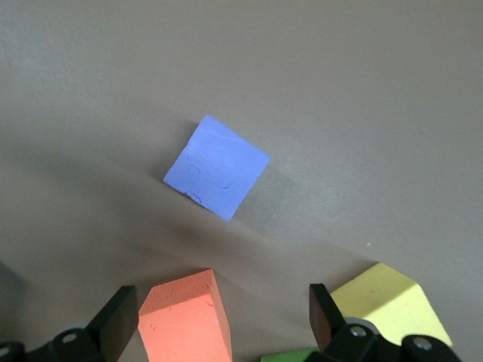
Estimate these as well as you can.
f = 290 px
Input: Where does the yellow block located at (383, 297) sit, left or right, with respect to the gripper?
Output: Right
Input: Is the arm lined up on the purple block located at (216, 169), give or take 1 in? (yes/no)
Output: No
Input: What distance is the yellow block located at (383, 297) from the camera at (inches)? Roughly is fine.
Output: 9 in
